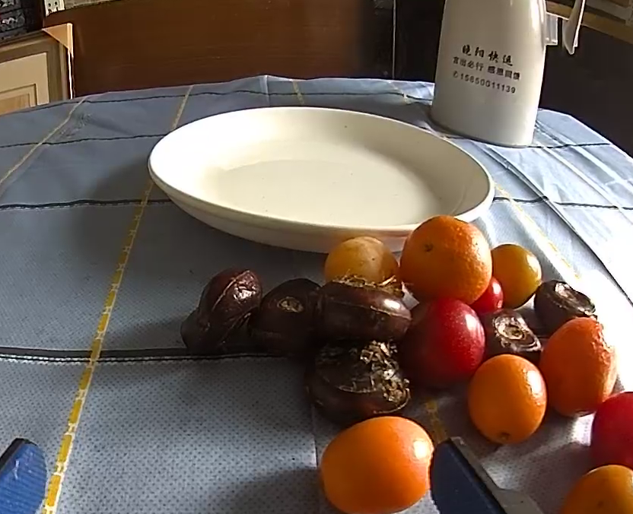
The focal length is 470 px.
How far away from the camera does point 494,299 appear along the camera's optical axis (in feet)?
0.776

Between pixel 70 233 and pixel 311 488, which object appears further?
pixel 70 233

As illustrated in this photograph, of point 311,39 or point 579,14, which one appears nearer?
point 579,14

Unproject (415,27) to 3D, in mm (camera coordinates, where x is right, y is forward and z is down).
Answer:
(284, 1140, -618)

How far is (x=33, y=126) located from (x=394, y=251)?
0.504 meters

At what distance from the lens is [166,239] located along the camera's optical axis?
29.7cm

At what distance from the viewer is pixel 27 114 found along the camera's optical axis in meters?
0.562

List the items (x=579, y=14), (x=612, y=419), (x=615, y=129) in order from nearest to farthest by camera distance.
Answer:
(x=612, y=419) → (x=579, y=14) → (x=615, y=129)

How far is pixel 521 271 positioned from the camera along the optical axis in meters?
0.251

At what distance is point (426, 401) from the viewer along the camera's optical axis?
0.200 metres

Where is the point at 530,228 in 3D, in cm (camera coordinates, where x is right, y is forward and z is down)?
(17.5, 35.4, -2.7)

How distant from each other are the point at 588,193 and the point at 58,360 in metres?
0.503

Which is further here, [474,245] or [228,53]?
[228,53]

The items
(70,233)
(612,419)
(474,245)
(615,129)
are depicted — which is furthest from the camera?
(615,129)

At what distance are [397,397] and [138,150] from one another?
365 millimetres

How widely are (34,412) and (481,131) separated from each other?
53.8cm

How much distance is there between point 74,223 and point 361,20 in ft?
3.678

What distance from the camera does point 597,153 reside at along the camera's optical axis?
54.6 cm

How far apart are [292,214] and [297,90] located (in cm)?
39.3

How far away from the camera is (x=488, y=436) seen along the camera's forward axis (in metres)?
0.175

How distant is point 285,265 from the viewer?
28.0cm

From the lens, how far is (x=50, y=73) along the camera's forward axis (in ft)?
3.334

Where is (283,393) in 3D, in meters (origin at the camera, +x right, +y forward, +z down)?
(-0.014, 0.198, 0.059)
